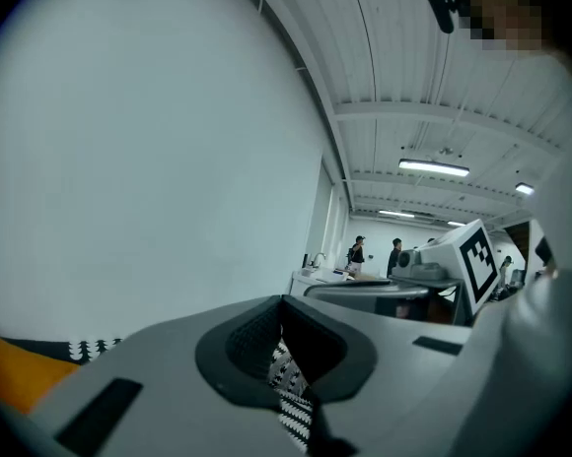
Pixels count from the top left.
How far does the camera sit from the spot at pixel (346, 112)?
138.5 cm
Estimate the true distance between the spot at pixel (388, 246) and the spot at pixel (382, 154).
369.2 cm
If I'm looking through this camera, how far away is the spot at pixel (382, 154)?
216.2 cm
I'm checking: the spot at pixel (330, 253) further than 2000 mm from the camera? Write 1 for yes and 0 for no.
1
